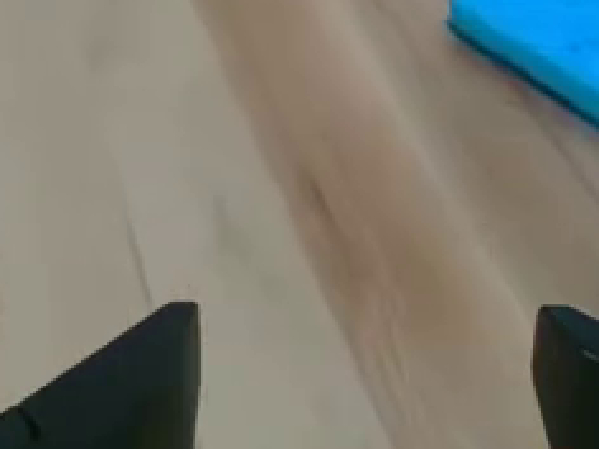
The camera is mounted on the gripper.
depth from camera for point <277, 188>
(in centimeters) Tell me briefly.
Point <277, 188> lies at roughly 24.4 cm from the camera.
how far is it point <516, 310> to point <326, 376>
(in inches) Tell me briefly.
The distance of point <516, 310> from point <326, 376> is about 2.0 in.
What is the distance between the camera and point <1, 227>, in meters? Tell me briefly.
Point <1, 227> is at a depth of 0.259 m.
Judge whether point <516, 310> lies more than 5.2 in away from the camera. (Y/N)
Y
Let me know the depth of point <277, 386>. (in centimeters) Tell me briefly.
The camera is separated from point <277, 386> by 21.4 cm.
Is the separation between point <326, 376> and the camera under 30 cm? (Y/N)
Y
